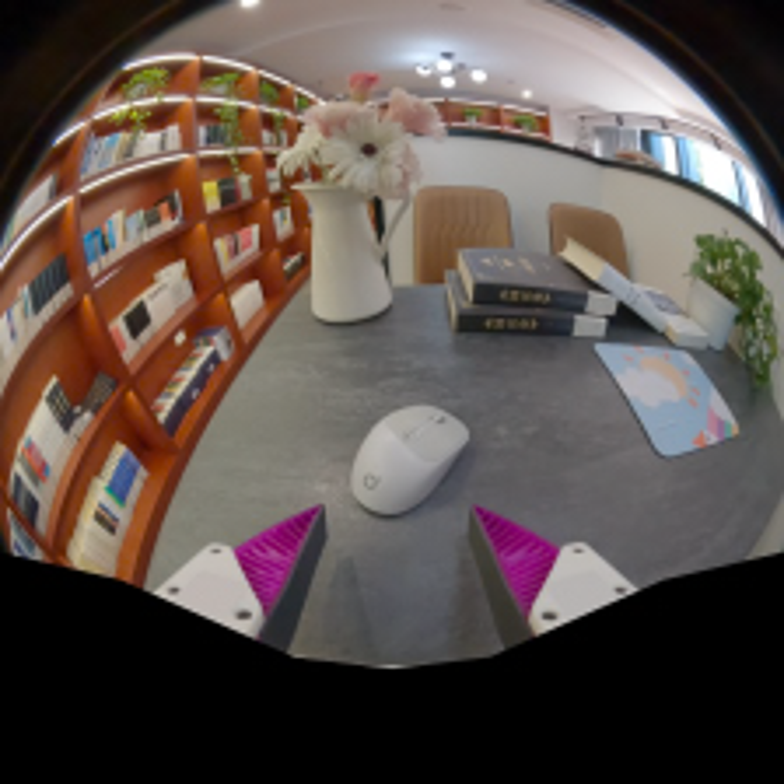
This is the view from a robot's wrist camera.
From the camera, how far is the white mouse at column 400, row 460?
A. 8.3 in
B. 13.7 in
A
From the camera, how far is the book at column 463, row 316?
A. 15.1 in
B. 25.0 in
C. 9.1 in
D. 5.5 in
A
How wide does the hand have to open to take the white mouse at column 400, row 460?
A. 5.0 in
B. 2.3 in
B
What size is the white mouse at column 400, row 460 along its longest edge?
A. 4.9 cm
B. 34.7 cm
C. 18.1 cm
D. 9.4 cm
D
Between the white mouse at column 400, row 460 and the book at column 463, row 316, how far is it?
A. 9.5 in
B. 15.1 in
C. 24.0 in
A
